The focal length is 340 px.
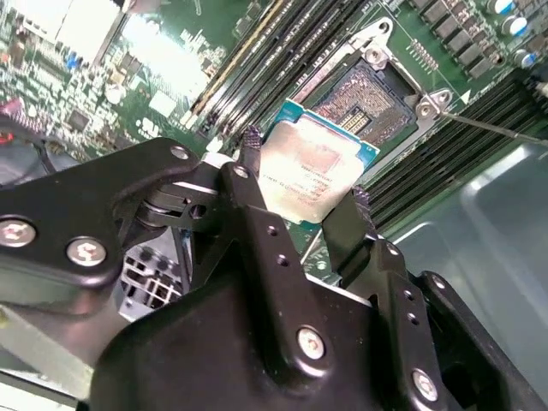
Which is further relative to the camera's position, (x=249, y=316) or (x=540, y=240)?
(x=540, y=240)

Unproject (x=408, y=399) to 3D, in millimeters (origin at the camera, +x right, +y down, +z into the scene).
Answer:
(25, 36, 62)

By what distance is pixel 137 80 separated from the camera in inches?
7.83

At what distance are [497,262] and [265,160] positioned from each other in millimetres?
145

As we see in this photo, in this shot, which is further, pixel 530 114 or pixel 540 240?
pixel 530 114

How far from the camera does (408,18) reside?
0.576ft

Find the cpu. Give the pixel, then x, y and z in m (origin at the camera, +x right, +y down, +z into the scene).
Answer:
(313, 171), at (0.017, -0.013, 0.143)

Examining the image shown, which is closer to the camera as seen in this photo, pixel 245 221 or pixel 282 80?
pixel 245 221

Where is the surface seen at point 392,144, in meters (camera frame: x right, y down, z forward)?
(0.077, -0.038, 0.216)

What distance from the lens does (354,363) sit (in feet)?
0.234

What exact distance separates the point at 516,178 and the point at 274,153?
0.167 m

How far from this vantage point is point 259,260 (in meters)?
0.075

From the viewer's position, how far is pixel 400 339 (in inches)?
2.95

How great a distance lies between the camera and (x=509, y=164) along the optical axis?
0.715 ft

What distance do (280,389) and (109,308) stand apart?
0.035 meters

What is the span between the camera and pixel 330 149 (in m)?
0.137

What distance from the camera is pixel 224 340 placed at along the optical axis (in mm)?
62

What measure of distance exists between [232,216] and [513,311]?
157mm
